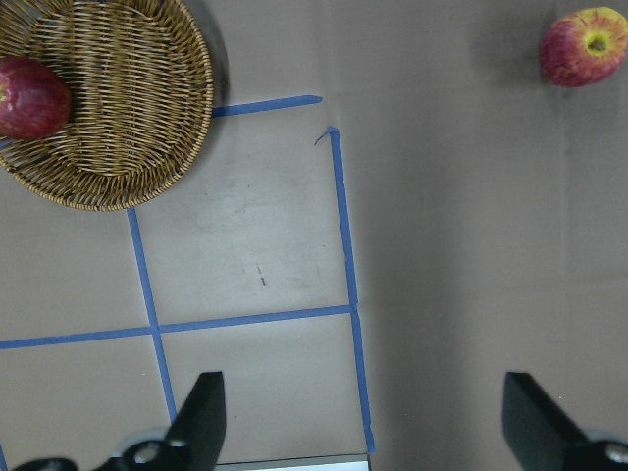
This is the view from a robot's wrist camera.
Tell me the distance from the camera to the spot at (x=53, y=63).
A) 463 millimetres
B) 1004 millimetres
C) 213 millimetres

A)

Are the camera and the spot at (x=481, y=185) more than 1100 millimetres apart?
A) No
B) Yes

A)

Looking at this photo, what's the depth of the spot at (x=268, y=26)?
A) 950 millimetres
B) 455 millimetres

B)

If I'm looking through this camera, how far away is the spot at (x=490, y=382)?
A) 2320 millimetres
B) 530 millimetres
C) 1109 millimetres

B)

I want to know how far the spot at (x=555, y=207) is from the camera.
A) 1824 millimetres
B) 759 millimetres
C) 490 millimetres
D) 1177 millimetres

C)

